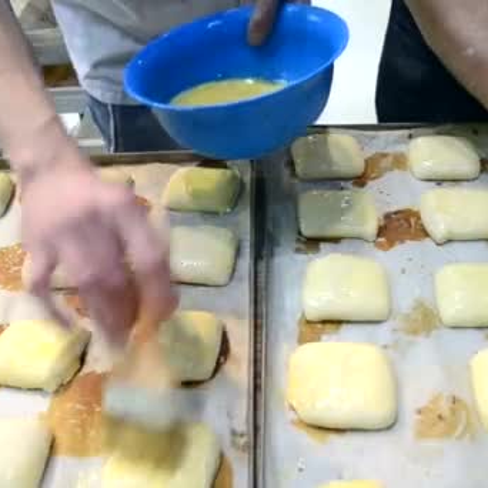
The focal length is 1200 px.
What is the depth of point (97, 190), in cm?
87.5
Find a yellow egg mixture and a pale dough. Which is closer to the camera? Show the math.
Yellow egg mixture: at (226, 92), depth ≈ 117.2 cm
Pale dough: at (341, 385), depth ≈ 103.9 cm
Comparison: 103.9 < 117.2
Closer to the camera: pale dough
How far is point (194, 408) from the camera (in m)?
1.054
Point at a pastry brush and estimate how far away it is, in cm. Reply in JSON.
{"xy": [143, 384], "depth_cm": 105.3}
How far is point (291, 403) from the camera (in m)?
1.043
